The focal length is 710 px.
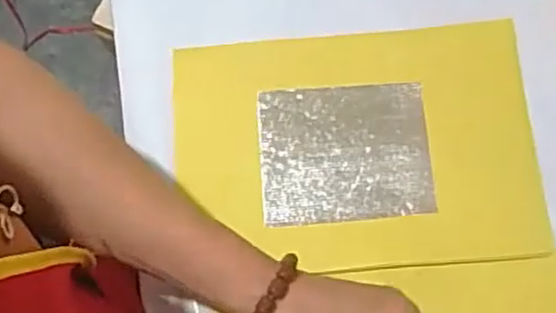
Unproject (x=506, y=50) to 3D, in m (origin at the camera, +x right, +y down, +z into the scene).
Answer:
(0.150, -0.070, 0.458)

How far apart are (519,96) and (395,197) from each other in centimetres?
10.5

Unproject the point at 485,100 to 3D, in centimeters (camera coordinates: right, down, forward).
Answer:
(13.5, -3.6, 45.3)

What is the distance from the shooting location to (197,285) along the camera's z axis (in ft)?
1.108

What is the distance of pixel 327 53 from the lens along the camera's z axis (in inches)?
18.53

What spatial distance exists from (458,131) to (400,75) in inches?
2.08

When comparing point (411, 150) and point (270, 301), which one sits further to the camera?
point (411, 150)

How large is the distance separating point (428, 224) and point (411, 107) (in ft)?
0.256

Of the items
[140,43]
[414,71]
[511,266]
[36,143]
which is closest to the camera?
[36,143]

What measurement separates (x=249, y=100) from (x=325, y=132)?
0.176 ft

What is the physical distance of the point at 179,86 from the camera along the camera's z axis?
472 millimetres

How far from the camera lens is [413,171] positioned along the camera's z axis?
17.45 inches

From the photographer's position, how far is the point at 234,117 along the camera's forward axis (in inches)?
18.23

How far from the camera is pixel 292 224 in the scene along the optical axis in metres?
0.435

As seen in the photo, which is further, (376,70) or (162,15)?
(162,15)

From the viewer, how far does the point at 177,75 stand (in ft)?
1.553

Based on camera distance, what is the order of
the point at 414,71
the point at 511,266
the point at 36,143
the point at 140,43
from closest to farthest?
the point at 36,143
the point at 511,266
the point at 414,71
the point at 140,43

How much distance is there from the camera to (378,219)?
0.434m

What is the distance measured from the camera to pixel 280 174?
44.7 centimetres

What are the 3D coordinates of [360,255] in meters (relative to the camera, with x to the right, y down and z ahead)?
(0.050, 0.060, 0.423)

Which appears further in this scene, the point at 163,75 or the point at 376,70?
the point at 163,75

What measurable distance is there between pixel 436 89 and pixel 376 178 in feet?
0.239

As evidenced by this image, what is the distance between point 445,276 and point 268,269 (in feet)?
0.424
